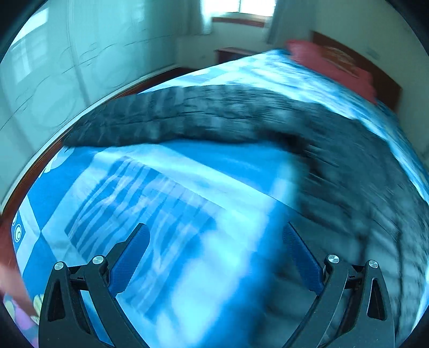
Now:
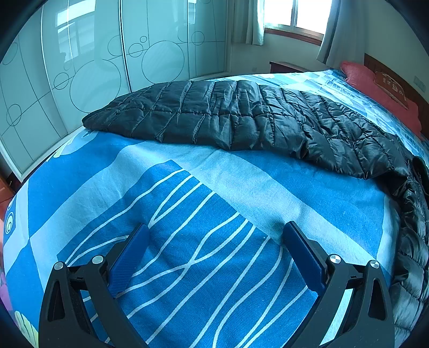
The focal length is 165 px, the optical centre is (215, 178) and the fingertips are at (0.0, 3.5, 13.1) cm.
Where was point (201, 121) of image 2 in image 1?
[141, 127]
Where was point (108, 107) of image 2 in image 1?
[77, 127]
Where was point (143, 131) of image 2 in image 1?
[105, 140]
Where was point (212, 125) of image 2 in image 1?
[147, 129]
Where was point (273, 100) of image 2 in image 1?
[192, 100]
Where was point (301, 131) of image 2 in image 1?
[202, 120]
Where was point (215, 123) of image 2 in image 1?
[149, 127]
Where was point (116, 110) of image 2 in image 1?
[84, 129]
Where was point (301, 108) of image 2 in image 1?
[211, 102]
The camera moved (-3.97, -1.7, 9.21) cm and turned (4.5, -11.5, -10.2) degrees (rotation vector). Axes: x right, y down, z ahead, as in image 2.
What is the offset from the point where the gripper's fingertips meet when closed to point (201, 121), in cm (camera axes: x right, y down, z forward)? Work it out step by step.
In image 1: (141, 127)
Lens distortion: too large to triangulate
Depth by eye ≈ 16.0 cm
Right of the camera ≈ -1.4 cm
Down from the camera ≈ -5.8 cm
Offset = (right, down, depth) - fingertips = (-1.4, -5.8, 16.0) - (0.0, 3.5, 13.1) = (-1.4, -9.3, 2.9) cm
Between the fingers? no
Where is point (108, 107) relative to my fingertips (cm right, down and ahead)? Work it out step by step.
In image 1: (77, 127)
Lens distortion: too large to triangulate
Depth by eye ≈ 19.7 cm
Right of the camera ≈ -16.6 cm
Down from the camera ≈ -11.0 cm
Offset = (right, down, depth) - fingertips = (-16.6, -11.0, 19.7) - (0.0, 3.5, 13.1) = (-16.6, -14.5, 6.6) cm
Between the fingers? no
